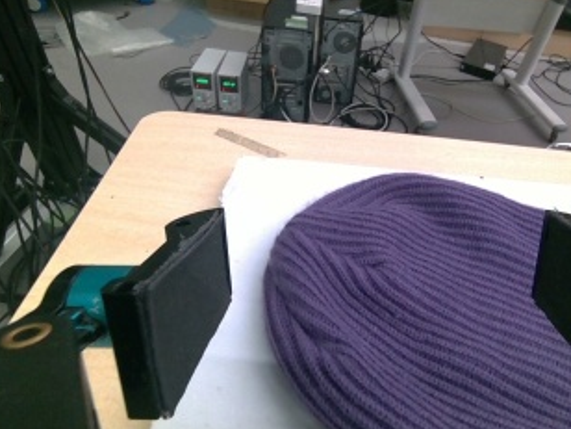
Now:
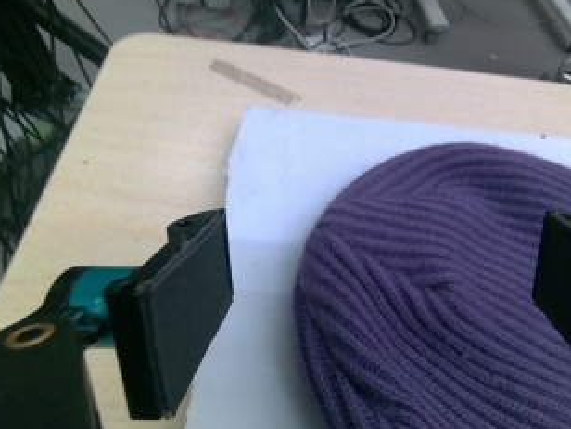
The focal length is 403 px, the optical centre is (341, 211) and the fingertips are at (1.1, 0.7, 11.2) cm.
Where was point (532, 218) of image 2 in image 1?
[461, 226]
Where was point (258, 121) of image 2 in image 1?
[250, 165]
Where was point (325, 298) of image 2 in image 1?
[286, 269]
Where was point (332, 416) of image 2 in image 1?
[286, 351]
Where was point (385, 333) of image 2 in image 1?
[333, 297]
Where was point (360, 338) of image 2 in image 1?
[311, 296]
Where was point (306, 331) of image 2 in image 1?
[271, 294]
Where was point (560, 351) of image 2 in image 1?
[479, 319]
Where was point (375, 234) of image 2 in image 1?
[329, 230]
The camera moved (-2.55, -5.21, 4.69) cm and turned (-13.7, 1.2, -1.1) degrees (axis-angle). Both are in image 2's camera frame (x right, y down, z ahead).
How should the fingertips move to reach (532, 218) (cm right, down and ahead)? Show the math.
In image 1: (461, 226)
Lens distortion: small
Corrected for the turn = (461, 226) rotated by (13.7, -1.2, 1.1) degrees = (455, 131)
Shift in y = 131 - 218 = -87 px
Pixels from centre = 131 - 211 = -80 px
Depth = (focal length * move down - pixels from centre * move ahead) / shift = (403 * (-5.21) - (-80) * 4.69) / (-87) = (-2099.63 - (-375.2)) / (-87) = -1724.43 / (-87) = 19.8 cm
Right of the camera = (x - centre x) * depth / focal length = (532 - 341) * 19.8 / 403 = 9.4 cm
Down from the camera = (y - centre y) * depth / focal length = (218 - 211) * 19.8 / 403 = 0.3 cm
From the fingertips = (right, down, depth) - fingertips = (9.4, 0.3, 19.8) - (1.1, 0.7, 11.2) = (8.3, -0.4, 8.6) cm
Is that point where the fingertips would close? no
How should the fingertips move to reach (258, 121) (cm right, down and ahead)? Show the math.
In image 1: (250, 165)
Lens distortion: small
Corrected for the turn = (250, 165) rotated by (13.7, -1.2, 1.1) degrees = (237, 60)
Shift in y = 60 - 121 = -61 px
Pixels from centre = 60 - 211 = -151 px
Depth = (focal length * move down - pixels from centre * move ahead) / shift = (403 * (-5.21) - (-151) * 4.69) / (-61) = (-2099.63 - (-708.19)) / (-61) = -1391.44 / (-61) = 22.8 cm
Right of the camera = (x - centre x) * depth / focal length = (258 - 341) * 22.8 / 403 = -4.7 cm
Down from the camera = (y - centre y) * depth / focal length = (121 - 211) * 22.8 / 403 = -5.1 cm
From the fingertips = (right, down, depth) - fingertips = (-4.7, -5.1, 22.8) - (1.1, 0.7, 11.2) = (-5.8, -5.8, 11.6) cm
Is that point where the fingertips would close? no
